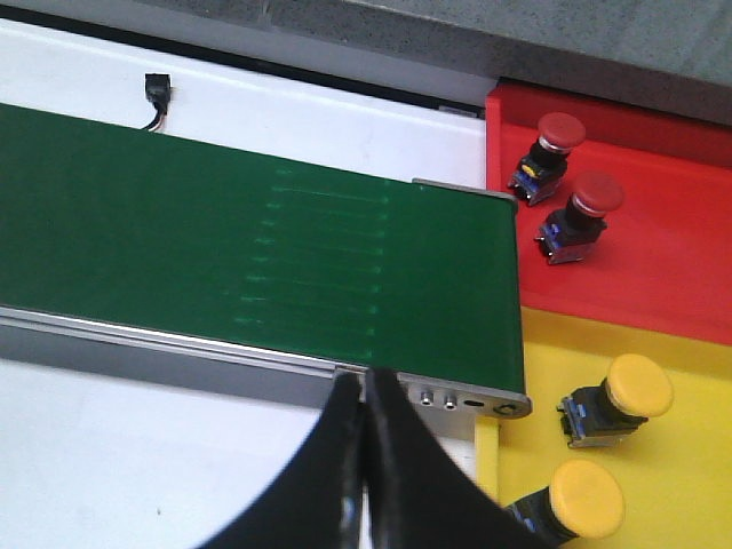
To tow the red tray seen at [657, 273] closer to the centre of the photo, which side of it should the rope be tied to, right or left? left
If the photo is rotated 90 degrees clockwise, which ends up farther right: the red button seen at [561, 128] or the yellow button seen at [586, 496]? the red button
After a quarter turn to the right, which edge would the red tray seen at [657, 273] be closer to, the top or bottom? bottom
